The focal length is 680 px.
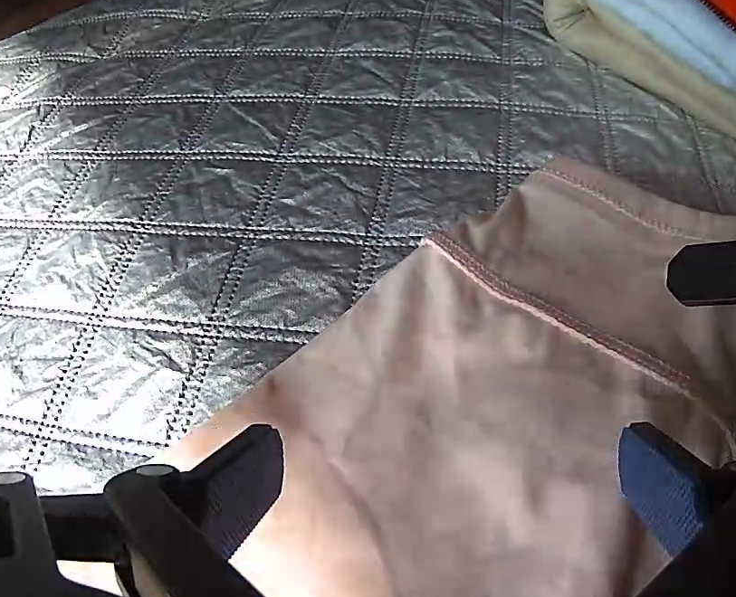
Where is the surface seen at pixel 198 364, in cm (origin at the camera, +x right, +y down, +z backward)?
(-6.0, 2.4, -23.4)

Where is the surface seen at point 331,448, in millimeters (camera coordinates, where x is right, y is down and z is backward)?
(-12, 46, -204)

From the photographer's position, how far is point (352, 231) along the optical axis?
275mm

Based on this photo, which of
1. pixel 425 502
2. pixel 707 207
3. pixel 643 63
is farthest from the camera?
pixel 643 63

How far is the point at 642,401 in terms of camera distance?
194 mm

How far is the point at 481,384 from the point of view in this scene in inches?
8.14

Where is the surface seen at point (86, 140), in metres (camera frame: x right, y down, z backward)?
(-0.151, -0.082, -0.331)

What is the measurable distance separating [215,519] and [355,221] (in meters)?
0.183

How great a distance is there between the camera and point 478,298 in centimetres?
22.2

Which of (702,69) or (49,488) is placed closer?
(49,488)

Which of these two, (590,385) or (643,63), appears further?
(643,63)

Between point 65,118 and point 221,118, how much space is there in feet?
0.321

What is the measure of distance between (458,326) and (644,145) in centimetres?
15.9

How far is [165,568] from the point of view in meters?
0.076

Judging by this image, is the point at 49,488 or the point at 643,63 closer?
the point at 49,488

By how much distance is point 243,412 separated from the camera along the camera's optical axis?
211 millimetres

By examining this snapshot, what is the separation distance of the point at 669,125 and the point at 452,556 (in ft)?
0.813

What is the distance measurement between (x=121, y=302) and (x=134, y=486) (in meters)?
0.173

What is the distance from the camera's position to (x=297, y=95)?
34.6cm

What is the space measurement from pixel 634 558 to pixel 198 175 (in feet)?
0.790

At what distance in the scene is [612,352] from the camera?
8.00 inches

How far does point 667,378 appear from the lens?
19.4 centimetres

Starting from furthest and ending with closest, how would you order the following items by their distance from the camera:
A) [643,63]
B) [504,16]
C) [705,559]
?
1. [504,16]
2. [643,63]
3. [705,559]
